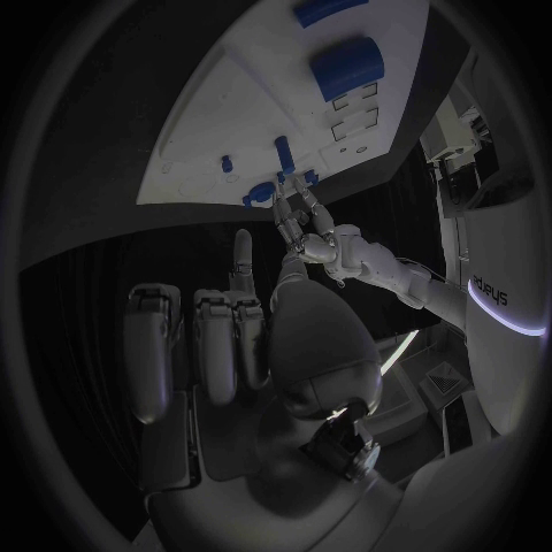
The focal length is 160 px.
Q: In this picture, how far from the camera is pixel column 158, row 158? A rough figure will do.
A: 13 cm from the camera.
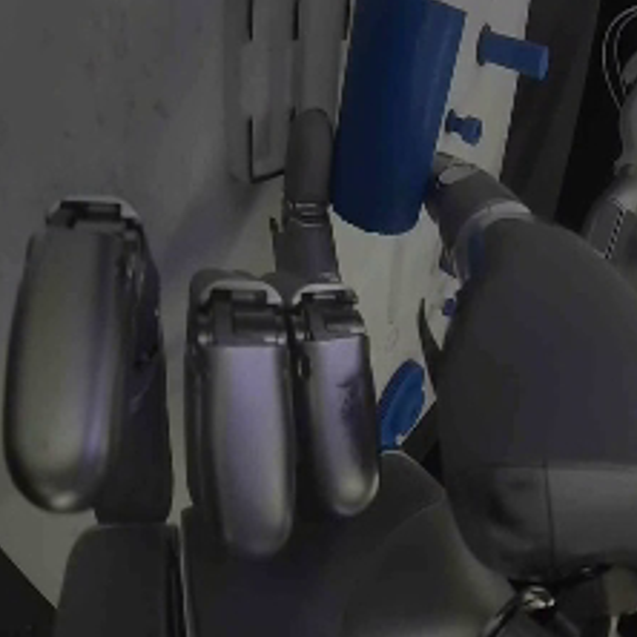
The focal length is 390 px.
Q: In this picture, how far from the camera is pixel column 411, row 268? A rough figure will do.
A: 25 cm from the camera.
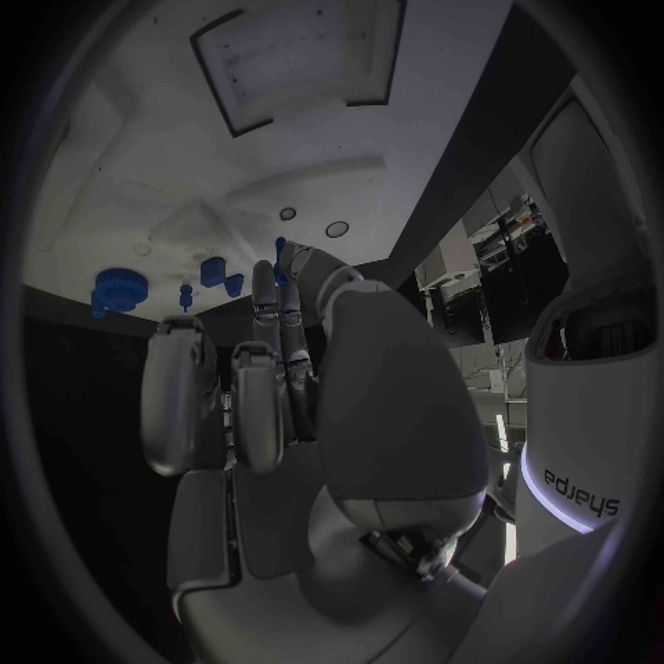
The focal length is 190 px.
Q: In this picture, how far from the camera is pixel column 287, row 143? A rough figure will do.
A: 8 cm from the camera.
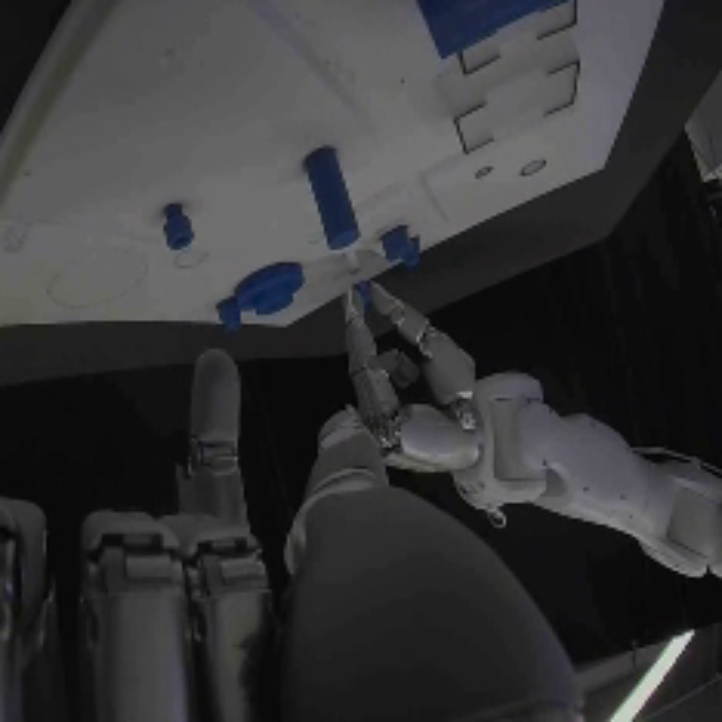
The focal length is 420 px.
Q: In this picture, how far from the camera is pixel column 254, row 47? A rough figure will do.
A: 12 cm from the camera.
